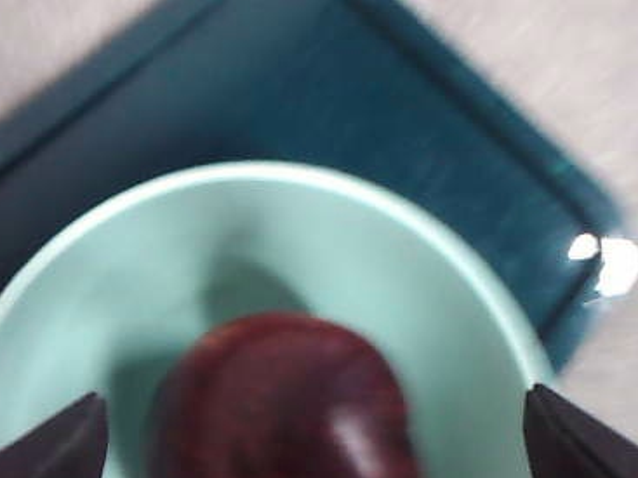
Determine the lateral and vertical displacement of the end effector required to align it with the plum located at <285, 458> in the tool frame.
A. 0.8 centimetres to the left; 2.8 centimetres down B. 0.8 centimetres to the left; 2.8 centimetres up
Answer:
A.
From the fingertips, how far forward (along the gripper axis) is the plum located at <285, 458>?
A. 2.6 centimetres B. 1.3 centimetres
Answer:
A.
